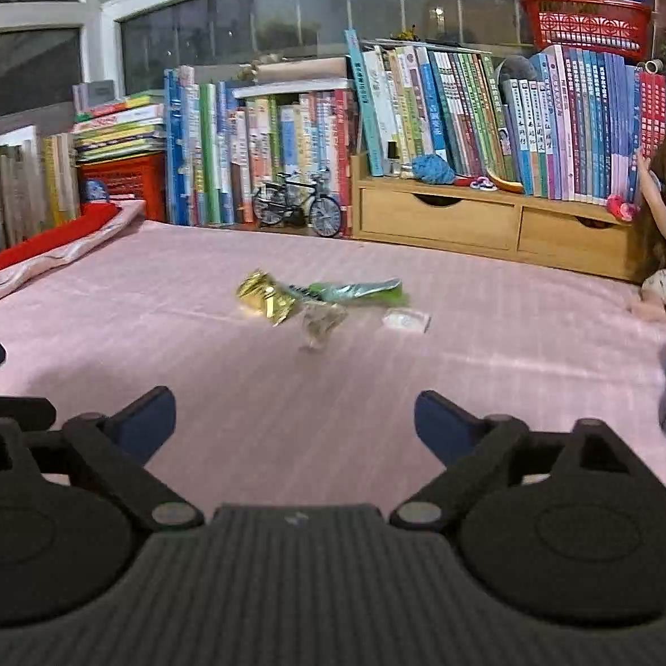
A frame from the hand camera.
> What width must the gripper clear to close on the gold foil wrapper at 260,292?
4.1 centimeters
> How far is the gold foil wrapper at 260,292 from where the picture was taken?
43.8 centimeters
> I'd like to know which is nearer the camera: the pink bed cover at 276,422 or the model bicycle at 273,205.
The pink bed cover
